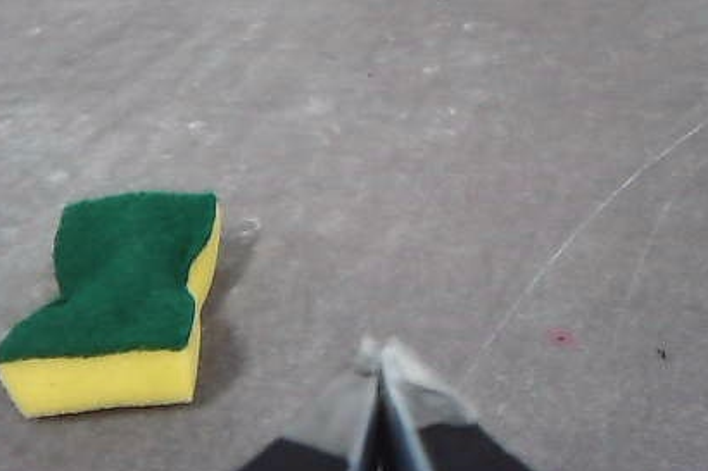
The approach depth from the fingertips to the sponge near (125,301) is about 14 cm.
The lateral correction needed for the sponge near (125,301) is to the left.
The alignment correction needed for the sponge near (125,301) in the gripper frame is 9 cm to the left and 6 cm down.
